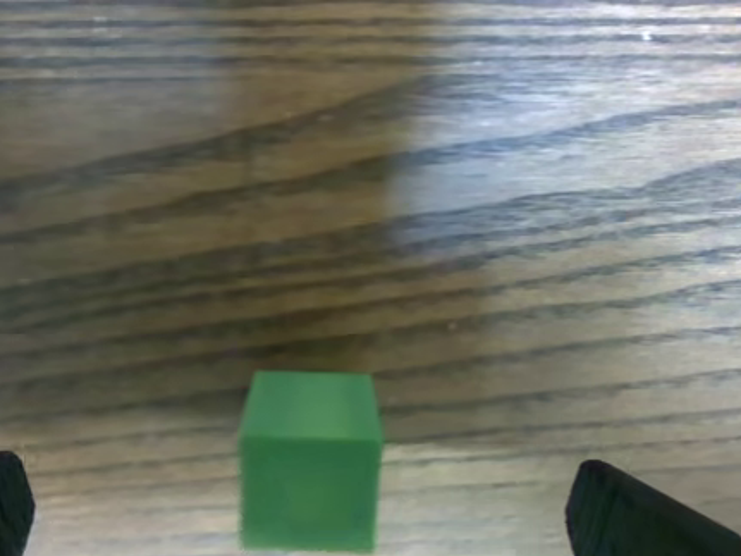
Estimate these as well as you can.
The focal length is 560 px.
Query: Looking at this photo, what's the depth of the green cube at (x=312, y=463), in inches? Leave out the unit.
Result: 3.9
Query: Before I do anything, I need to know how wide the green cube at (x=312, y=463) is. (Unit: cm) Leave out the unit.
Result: 2.5
